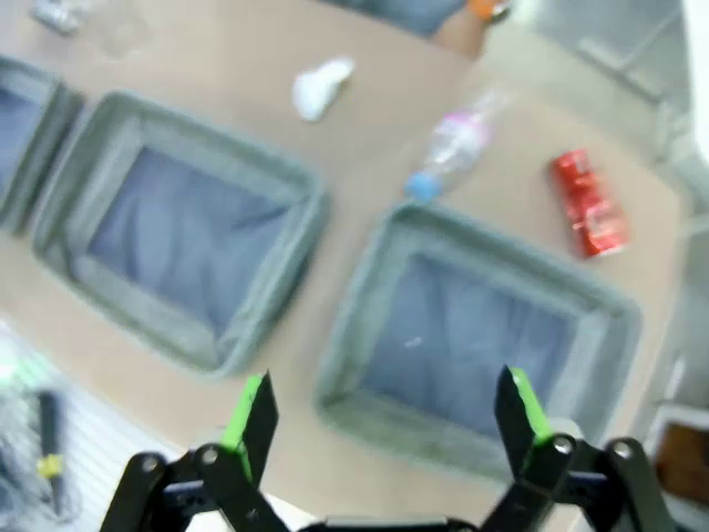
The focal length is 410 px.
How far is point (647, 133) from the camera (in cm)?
138.0
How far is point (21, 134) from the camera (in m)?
0.429
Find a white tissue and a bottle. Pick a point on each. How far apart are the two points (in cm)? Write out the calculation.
White tissue: pixel (316, 88), depth ~ 41.8 cm
Bottle: pixel (461, 135), depth ~ 39.8 cm
Gap in the image plane ~ 16.6 cm
Depth gap = 41.8 - 39.8 = 2.0 cm
Distance = sqrt(gap in the image plane**2 + depth gap**2) = sqrt(16.6**2 + 2.0**2) = 16.7 cm
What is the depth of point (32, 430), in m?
0.502
